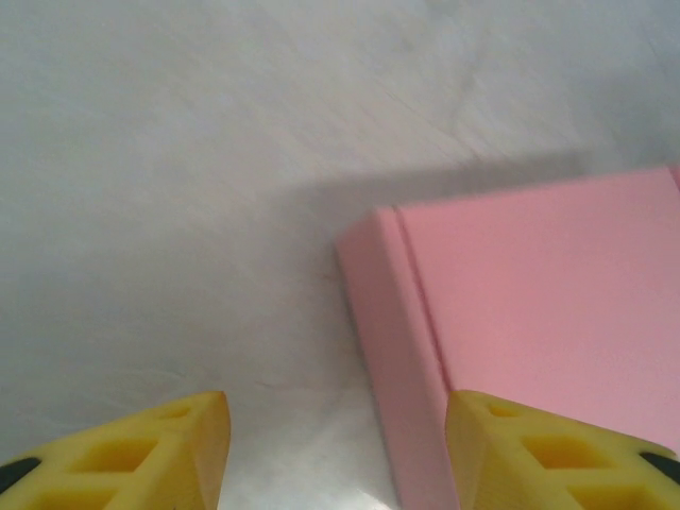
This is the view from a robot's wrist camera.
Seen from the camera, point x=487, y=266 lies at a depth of 13.1 centimeters.
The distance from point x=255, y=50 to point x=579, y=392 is 17.2 centimeters.
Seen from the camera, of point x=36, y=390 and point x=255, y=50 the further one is point x=255, y=50.
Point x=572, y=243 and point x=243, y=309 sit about 11.8 centimeters from each other.
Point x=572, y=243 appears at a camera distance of 14.8 centimeters.
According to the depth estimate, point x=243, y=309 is 14.3 centimeters from the camera.
